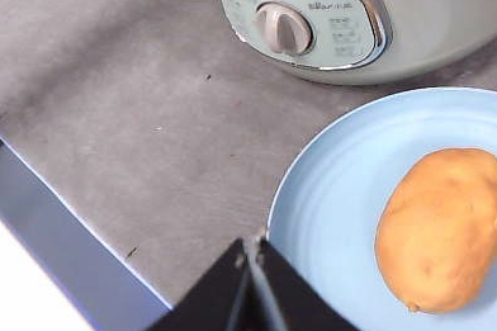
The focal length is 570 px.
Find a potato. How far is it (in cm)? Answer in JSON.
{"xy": [439, 233], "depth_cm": 28.6}
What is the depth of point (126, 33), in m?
0.545
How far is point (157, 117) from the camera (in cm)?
47.4
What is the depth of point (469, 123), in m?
0.369
